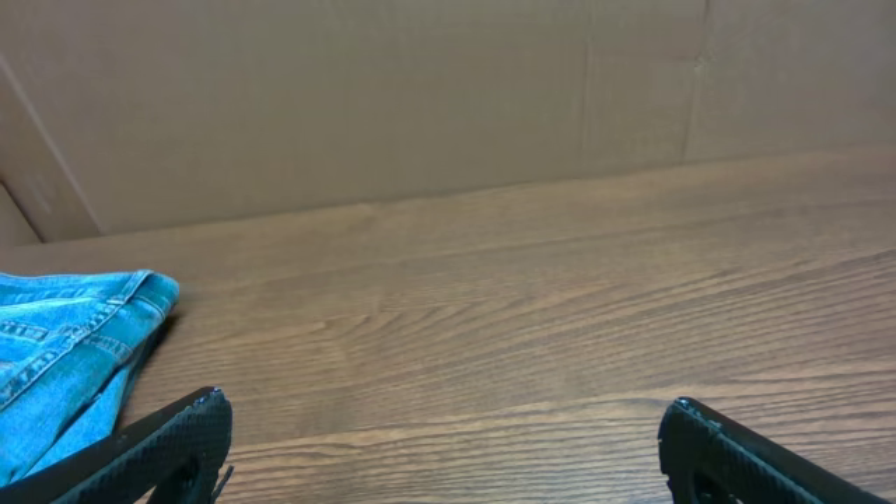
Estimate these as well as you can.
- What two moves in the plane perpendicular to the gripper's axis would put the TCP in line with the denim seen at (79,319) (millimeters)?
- Left by 281 millimeters, down by 124 millimeters
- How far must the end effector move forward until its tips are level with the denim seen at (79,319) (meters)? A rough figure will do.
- About 0.21 meters
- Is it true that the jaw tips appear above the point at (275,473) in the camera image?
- Yes
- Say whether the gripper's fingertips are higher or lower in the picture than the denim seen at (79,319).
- Lower
